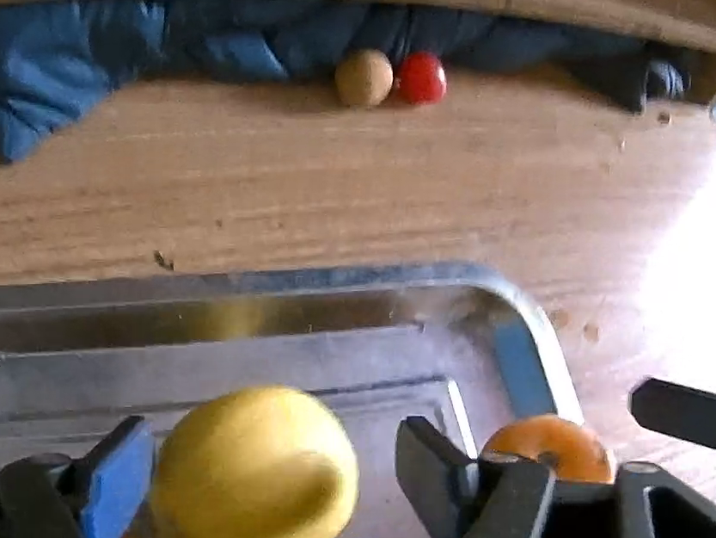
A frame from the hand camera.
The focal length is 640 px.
Operator: With the gripper opened to 1.4 centimetres, will the small brown round fruit at column 366, row 72 fit between the fingers?
Robot: No.
Operator: How far from the camera would you say the large round yellow citrus fruit at column 257, row 476 is?
Robot: Around 14.2 centimetres.
Operator: Next, the distance between the small red tomato at column 419, row 76 and the small brown round fruit at column 366, row 72.
Robot: Around 3.2 centimetres.
